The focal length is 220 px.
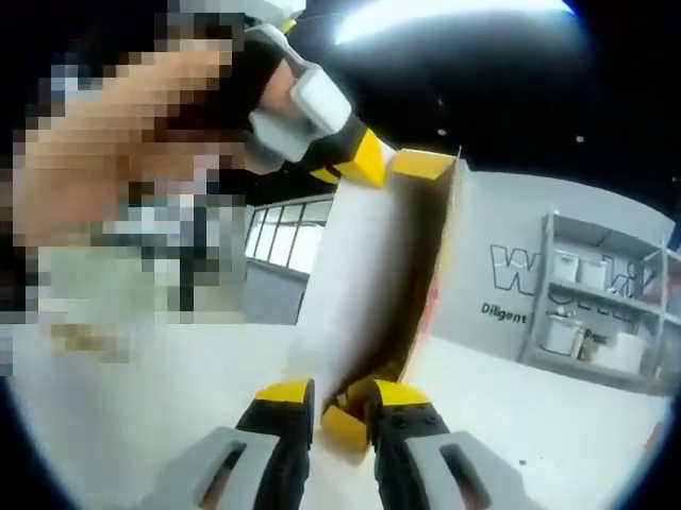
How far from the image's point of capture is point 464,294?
6.757 ft

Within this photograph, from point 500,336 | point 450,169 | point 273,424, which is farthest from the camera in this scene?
point 500,336

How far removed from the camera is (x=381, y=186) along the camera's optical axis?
153mm

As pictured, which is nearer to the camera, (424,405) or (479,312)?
(424,405)

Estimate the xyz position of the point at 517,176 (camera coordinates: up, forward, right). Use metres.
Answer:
(1.117, 1.827, 2.009)

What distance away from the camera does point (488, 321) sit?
1829 millimetres

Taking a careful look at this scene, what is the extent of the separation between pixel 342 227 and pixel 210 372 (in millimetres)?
202

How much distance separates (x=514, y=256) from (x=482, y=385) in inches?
82.34

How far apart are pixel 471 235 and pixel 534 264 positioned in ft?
2.560

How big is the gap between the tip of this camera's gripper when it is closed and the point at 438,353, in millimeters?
477

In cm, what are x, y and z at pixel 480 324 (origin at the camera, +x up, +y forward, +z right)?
(-50.8, 188.1, 134.9)

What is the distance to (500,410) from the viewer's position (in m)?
0.221

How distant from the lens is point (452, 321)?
2.082m

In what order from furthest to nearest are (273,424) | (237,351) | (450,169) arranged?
(237,351)
(450,169)
(273,424)

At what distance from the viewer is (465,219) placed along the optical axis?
2.207 meters

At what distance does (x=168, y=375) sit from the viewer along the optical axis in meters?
0.151

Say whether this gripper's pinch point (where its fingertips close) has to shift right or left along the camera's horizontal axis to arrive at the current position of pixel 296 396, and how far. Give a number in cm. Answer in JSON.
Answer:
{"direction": "left", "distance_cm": 3.2}

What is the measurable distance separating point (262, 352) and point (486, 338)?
2.201 metres

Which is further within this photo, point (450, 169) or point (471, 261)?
point (471, 261)

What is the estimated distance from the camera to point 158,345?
188 mm

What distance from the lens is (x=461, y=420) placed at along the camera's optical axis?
8.00 inches

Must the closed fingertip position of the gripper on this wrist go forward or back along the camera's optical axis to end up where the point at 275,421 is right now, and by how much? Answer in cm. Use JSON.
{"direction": "back", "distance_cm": 6.2}

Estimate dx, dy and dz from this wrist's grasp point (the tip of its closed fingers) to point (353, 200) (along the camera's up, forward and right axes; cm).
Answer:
(10.7, 2.4, -0.4)

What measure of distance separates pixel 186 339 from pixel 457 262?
2.417 metres

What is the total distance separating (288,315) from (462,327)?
5.717ft

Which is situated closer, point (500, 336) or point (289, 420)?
point (289, 420)

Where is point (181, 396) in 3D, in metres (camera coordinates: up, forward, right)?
(-0.107, 0.134, -0.141)
